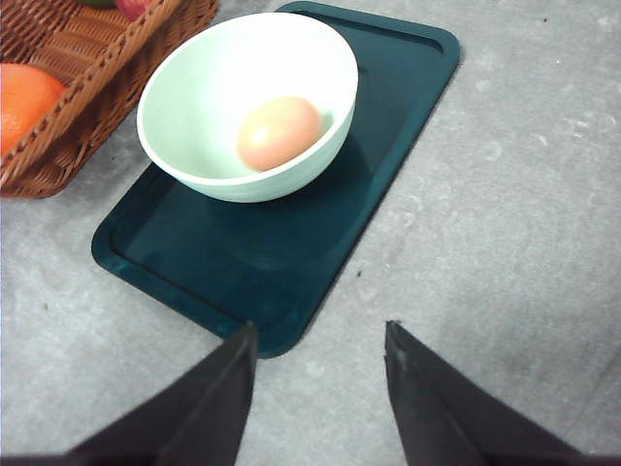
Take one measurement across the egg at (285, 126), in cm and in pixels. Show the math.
Actual size ≈ 5.7 cm
Edge pixels: (237, 151), (318, 110)
Size in pixels = √((318 - 237)² + (151 - 110)²) = 91 px
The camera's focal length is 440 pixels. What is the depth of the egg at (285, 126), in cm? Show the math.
Distance from the camera = focal length · actual size / size in pixels = 440 · 5.7 / 91 = 27.6 cm
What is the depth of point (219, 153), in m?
0.30
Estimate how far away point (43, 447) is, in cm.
24.4
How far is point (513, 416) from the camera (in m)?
0.08
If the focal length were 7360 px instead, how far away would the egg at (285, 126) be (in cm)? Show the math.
Distance from the camera = focal length · actual size / size in pixels = 7360 · 5.7 / 91 = 461.0 cm
